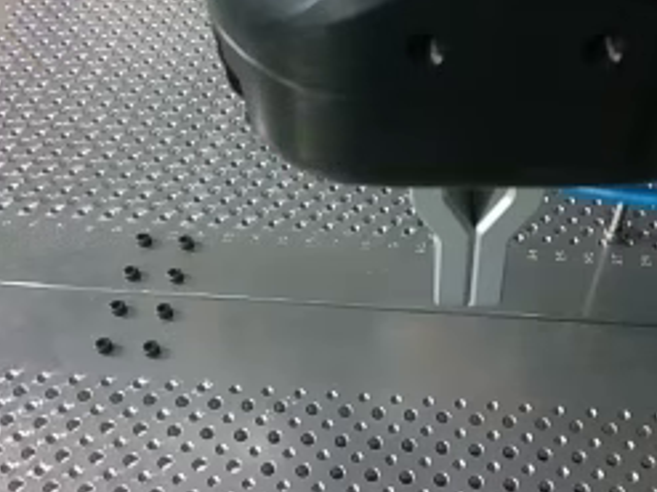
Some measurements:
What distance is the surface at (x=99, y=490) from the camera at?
18.6 in
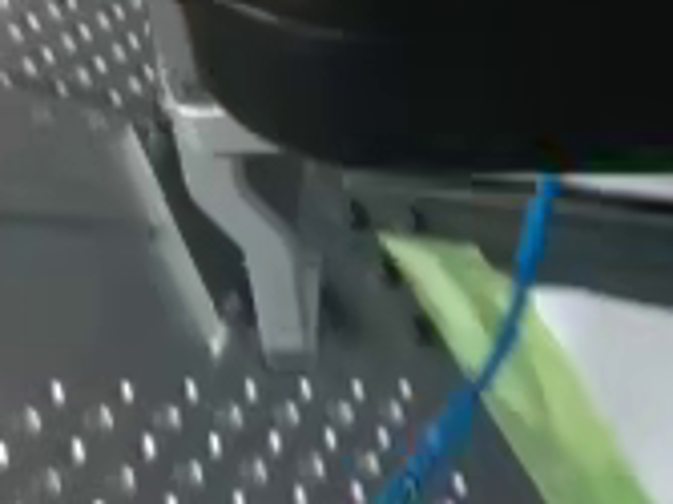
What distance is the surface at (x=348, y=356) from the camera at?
15.9 in
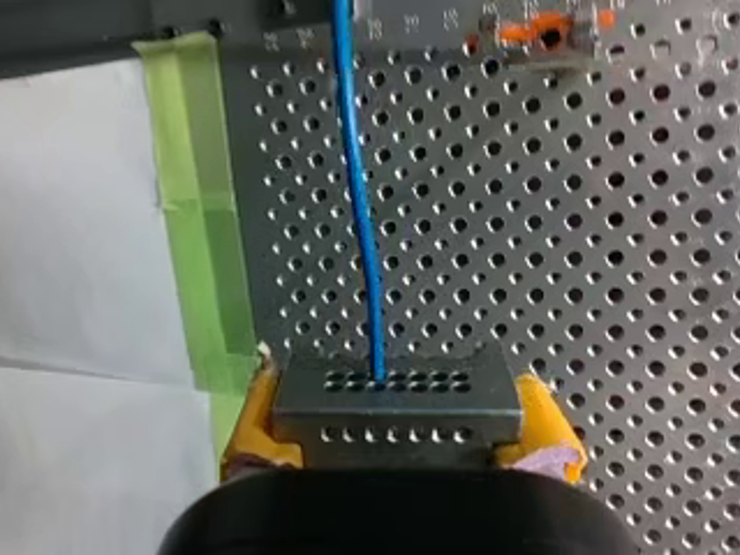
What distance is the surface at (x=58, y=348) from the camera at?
19.6 in
